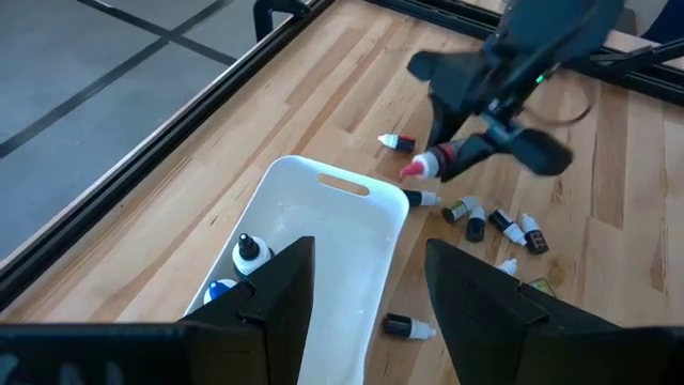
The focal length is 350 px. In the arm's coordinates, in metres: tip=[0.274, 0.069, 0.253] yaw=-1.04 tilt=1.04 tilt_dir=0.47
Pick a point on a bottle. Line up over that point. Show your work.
Bottle: at (433, 164)
Where the gripper would land: below the picture
Offset right in the picture ≈ 0.098 m
Offset up in the picture ≈ 0.205 m
Picture right, in the arm's axes = (cos(yaw), sin(yaw)) = (cos(-1.04), sin(-1.04)) = (0.506, -0.862)
Picture up, in the arm's axes = (-sin(yaw), cos(yaw)) = (0.862, 0.506)
Move = offset right · picture right + offset up · picture up = 0.098 · (0.506, -0.862) + 0.205 · (0.862, 0.506) = (0.226, 0.019) m
Target = tip + move = (0.274, 0.069) + (0.226, 0.019) = (0.500, 0.088) m
Length of the move = √(0.226² + 0.019²) = 0.227 m
Lined up already (within 0.02 m)? 0.227 ≥ 0.02, so no
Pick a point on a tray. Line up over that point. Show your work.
Tray: at (322, 229)
Where the gripper would land: below the picture
Offset right in the picture ≈ -0.016 m
Offset up in the picture ≈ 0.164 m
Picture right, in the arm's axes = (cos(yaw), sin(yaw)) = (cos(-1.04), sin(-1.04)) = (0.506, -0.862)
Picture up, in the arm's axes = (-sin(yaw), cos(yaw)) = (0.862, 0.506)
Move = offset right · picture right + offset up · picture up = -0.016 · (0.506, -0.862) + 0.164 · (0.862, 0.506) = (0.133, 0.097) m
Target = tip + move = (0.274, 0.069) + (0.133, 0.097) = (0.407, 0.166) m
Length of the move = √(0.133² + 0.097²) = 0.165 m
Lined up already (within 0.02 m)? 0.165 ≥ 0.02, so no
